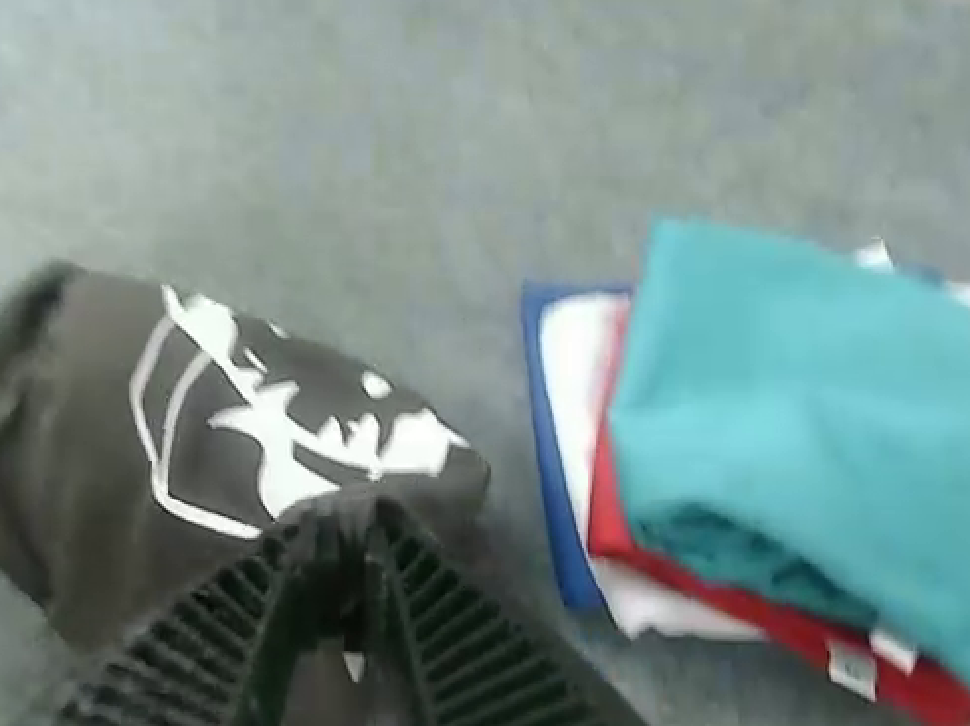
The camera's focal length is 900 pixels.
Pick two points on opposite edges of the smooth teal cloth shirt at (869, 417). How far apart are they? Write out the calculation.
True span: about 12.4 cm
Opposite edges: (789, 601), (927, 286)
Apparent span = sqrt((927 - 789)^2 + (601 - 286)^2) = 344 px
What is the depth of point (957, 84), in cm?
43.2
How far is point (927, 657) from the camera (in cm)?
29.8
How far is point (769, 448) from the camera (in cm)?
27.3
